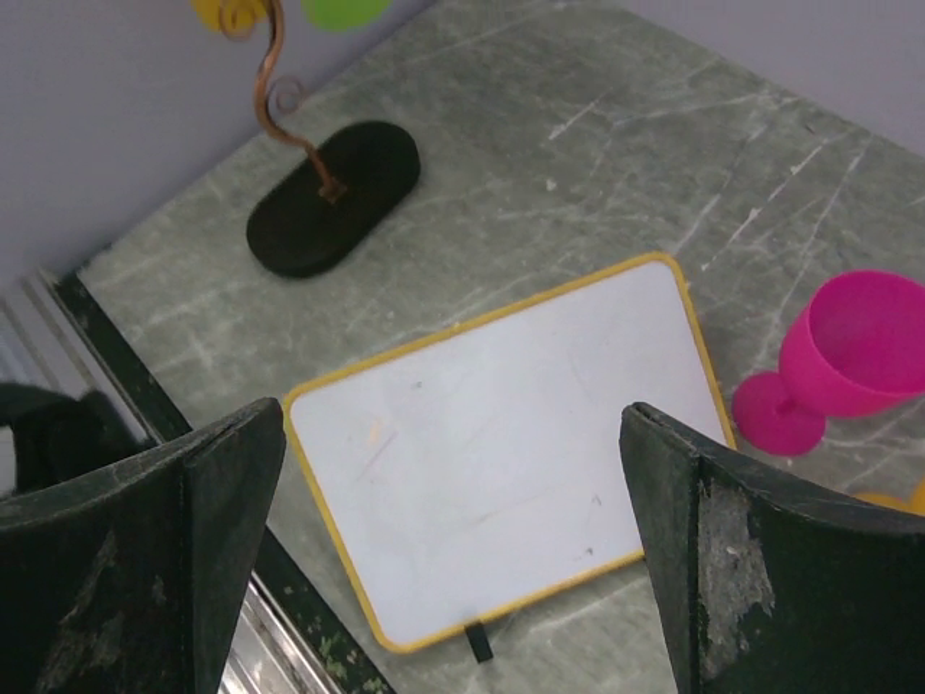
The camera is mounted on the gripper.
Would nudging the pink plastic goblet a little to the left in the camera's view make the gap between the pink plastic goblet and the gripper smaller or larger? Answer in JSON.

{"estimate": "smaller"}

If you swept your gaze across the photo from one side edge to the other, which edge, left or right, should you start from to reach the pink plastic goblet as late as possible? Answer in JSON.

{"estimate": "left"}

